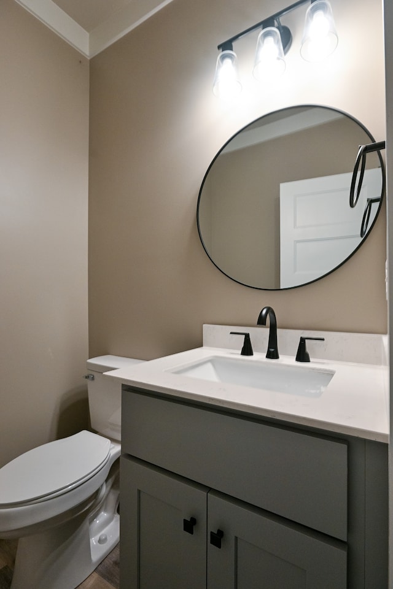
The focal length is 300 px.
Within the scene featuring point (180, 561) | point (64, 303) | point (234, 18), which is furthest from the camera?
point (64, 303)

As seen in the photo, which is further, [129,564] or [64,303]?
[64,303]

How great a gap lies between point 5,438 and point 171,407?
3.63ft

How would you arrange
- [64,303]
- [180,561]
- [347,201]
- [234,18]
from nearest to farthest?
[180,561] → [347,201] → [234,18] → [64,303]

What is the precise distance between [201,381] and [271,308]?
38 cm

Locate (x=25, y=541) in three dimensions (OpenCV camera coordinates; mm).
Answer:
(-612, 884, 1087)

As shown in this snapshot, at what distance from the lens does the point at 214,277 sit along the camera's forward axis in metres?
1.34

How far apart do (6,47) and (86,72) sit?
0.49m

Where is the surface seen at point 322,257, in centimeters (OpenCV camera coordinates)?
(45, -13, 108)

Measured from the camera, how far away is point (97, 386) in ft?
4.87

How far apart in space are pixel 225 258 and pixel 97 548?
1.31 meters

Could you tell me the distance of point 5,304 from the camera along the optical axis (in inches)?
56.4

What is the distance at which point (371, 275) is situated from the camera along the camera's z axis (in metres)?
1.01

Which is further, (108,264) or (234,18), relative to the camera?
(108,264)

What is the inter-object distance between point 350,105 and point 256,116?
13.7 inches

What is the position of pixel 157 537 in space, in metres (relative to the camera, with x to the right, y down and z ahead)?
(-0.10, 0.65, 0.81)

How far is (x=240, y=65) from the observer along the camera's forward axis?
4.20 feet

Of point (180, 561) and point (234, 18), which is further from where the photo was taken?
point (234, 18)

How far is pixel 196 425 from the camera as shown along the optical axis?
2.39ft

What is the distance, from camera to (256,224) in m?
1.23

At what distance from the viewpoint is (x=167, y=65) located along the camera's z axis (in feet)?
4.96

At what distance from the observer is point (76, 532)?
1160 mm

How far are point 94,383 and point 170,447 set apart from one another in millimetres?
845
